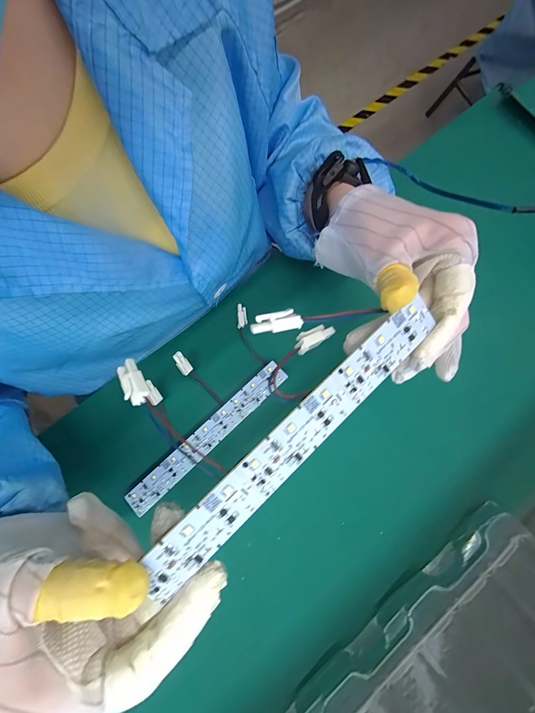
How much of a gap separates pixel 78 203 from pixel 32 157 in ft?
0.085

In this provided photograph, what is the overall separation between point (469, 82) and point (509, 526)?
1687 millimetres

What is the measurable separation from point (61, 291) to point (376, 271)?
187 millimetres

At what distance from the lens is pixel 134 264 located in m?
0.190

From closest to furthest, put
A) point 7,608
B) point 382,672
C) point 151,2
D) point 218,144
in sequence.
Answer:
point 7,608
point 151,2
point 218,144
point 382,672

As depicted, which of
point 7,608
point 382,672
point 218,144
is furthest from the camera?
point 382,672

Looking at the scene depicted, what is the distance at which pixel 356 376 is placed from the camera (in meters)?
0.150

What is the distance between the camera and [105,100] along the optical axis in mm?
143

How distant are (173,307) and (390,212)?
17.4 cm

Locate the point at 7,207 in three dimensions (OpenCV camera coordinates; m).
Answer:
(-0.125, -0.072, 0.144)

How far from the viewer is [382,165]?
0.283 meters

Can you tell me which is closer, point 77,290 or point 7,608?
point 7,608

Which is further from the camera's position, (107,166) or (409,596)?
(409,596)

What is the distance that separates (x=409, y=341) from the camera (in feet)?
0.514

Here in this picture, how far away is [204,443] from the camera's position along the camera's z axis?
0.962ft

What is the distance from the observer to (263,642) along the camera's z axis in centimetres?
41.2

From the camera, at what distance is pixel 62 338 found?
205 mm

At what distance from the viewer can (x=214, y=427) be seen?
29.7 cm

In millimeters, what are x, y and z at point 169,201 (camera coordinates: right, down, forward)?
(-56, -89, 171)

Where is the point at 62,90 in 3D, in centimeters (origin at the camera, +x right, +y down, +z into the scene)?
(-10.2, -13.2, 14.8)

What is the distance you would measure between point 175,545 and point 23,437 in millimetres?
171

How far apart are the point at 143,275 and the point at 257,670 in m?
0.511

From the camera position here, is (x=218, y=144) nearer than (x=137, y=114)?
No
